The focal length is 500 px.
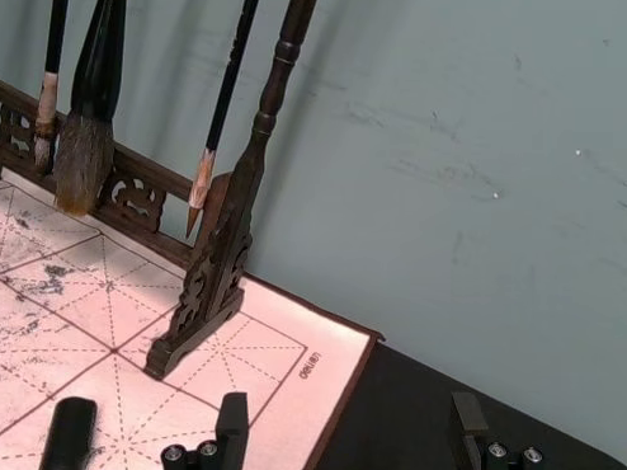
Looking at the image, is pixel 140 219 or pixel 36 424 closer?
pixel 36 424

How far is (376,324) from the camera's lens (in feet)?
1.380

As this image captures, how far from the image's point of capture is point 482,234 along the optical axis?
1.230 ft

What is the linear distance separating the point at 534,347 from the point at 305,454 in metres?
0.210

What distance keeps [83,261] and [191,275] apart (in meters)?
0.134

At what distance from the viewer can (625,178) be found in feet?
1.101

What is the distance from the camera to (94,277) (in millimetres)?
365

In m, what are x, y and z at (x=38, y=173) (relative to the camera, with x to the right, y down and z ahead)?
(-0.189, -0.042, 0.348)

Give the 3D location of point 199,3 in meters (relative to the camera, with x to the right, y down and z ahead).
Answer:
(-0.087, -0.179, 0.391)

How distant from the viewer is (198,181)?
29.2 cm

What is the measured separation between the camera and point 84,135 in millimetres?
295

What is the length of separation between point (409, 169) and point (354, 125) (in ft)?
0.175

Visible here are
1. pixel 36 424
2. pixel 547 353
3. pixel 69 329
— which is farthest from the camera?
pixel 547 353

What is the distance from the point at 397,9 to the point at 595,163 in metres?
0.173

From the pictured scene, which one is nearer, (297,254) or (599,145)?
(599,145)

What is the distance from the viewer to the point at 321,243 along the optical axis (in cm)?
41.5

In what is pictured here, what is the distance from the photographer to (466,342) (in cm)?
40.2

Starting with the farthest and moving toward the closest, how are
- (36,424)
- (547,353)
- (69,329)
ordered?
1. (547,353)
2. (69,329)
3. (36,424)

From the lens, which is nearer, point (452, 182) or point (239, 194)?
point (239, 194)

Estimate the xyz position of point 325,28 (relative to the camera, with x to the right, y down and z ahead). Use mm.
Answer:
(9, -150, 368)

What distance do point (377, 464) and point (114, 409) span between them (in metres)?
0.156

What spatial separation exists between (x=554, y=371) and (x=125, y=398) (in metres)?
0.317

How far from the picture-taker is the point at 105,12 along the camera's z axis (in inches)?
10.75
